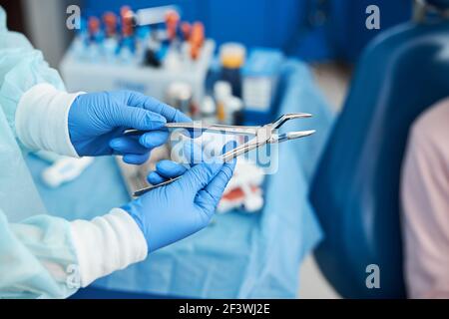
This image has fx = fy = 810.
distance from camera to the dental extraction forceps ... 768 mm.
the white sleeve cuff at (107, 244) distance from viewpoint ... 724 mm.
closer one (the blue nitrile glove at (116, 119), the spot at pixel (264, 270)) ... The blue nitrile glove at (116, 119).
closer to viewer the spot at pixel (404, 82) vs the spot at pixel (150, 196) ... The spot at pixel (150, 196).
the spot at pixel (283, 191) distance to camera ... 1081 mm.
